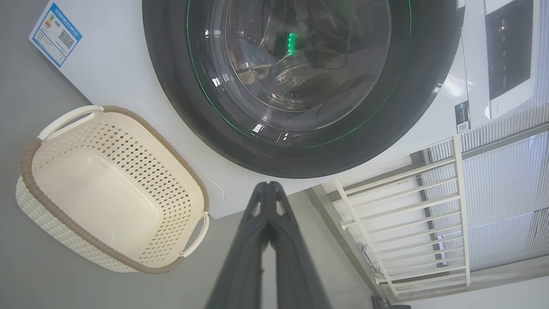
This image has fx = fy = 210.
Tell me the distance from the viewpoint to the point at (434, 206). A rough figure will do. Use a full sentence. From the viewpoint of this photo, the point at (434, 206) is 183 cm away.
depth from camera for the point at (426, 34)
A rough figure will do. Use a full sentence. The z-distance from the camera to the point at (426, 34) is 30 cm.
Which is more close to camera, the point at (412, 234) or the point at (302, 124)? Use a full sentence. From the camera's viewpoint, the closer of the point at (412, 234) and the point at (302, 124) is the point at (302, 124).
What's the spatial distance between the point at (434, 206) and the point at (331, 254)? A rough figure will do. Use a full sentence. A string stretched from the point at (434, 206) to the point at (331, 254) would measure 106 cm.
